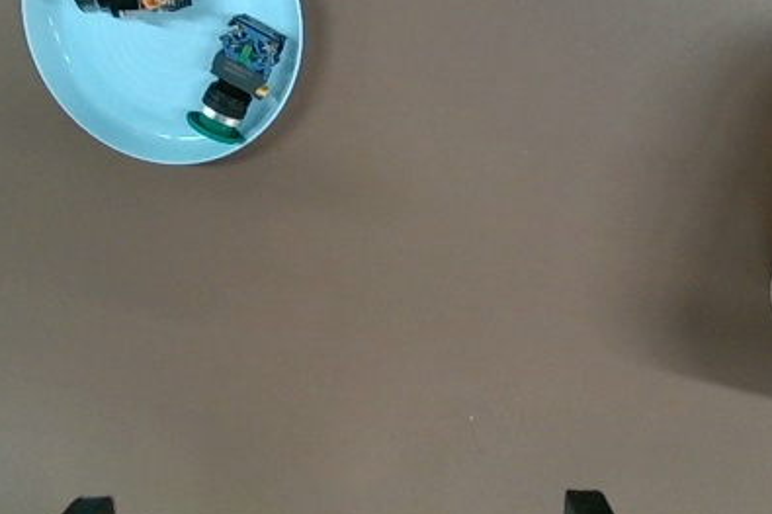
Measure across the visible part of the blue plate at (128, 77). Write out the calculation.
Real span ~ 18.3 cm
Opposite edges: (24, 16), (301, 16)
Apparent span = 301 - 24 = 277 px
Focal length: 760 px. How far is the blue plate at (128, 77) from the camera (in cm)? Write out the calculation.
Distance from the camera = focal length * real span / apparent span = 760 * 18.3 / 277 = 50.2 cm
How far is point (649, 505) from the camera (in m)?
0.60
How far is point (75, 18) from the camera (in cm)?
50.1
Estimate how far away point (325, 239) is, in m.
0.55
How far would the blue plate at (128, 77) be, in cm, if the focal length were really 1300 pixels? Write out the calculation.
Distance from the camera = focal length * real span / apparent span = 1300 * 18.3 / 277 = 85.9 cm
